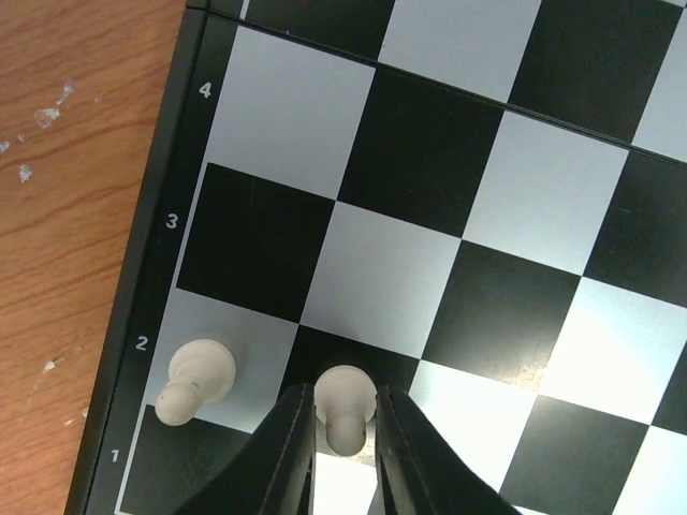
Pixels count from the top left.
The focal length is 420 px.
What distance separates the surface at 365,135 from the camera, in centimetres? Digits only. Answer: 9.8
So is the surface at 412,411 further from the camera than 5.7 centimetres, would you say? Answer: yes
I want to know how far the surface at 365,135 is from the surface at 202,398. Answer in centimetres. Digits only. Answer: 6.9
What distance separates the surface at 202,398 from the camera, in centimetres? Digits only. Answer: 8.9
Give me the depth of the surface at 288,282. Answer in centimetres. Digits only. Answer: 10.2
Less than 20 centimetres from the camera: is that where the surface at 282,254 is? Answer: yes
